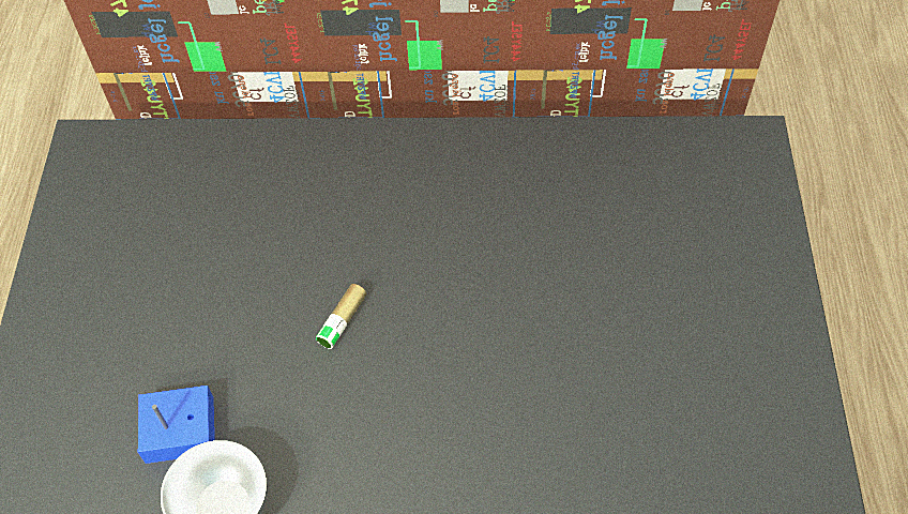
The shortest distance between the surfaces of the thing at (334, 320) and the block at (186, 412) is 107 millimetres.
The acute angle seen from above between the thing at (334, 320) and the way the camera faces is 29°.
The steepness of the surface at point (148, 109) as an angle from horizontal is 90°.
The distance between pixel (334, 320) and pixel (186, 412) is 157 millimetres.
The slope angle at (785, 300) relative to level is 0°.
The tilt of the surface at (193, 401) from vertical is 90°.
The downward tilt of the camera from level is 57°.
